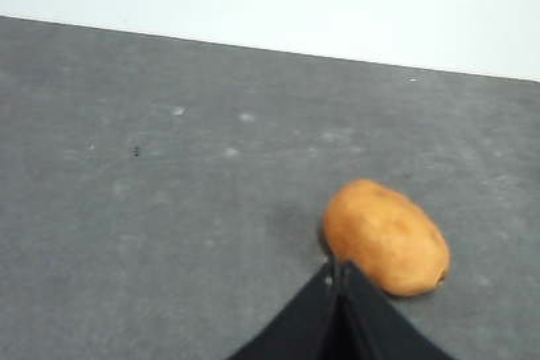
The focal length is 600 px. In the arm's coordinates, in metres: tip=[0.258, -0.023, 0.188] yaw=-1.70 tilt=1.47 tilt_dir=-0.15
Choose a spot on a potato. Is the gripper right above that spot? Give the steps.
Potato: at (385, 236)
Where the gripper would land: below the image
Offset right in the image ~ 0.055 m
Offset up in the image ~ 0.209 m
Image right, in the arm's axes = (cos(yaw), sin(yaw)) = (cos(-1.70), sin(-1.70)) = (-0.129, -0.992)
Image up, in the arm's axes = (-sin(yaw), cos(yaw)) = (0.992, -0.129)
Move = offset right * image right + offset up * image up = 0.055 * (-0.129, -0.992) + 0.209 * (0.992, -0.129) = (0.200, -0.082) m
Target = tip + move = (0.258, -0.023) + (0.200, -0.082) = (0.458, -0.105) m
Length of the move = sqrt(0.200**2 + (-0.082)**2) = 0.216 m
Lined up (within 0.02 m)? 0.216 >= 0.02, so no
